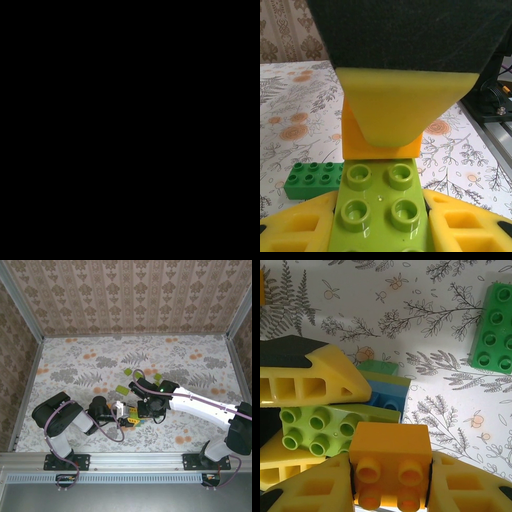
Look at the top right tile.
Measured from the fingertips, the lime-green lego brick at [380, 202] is 24 mm away.
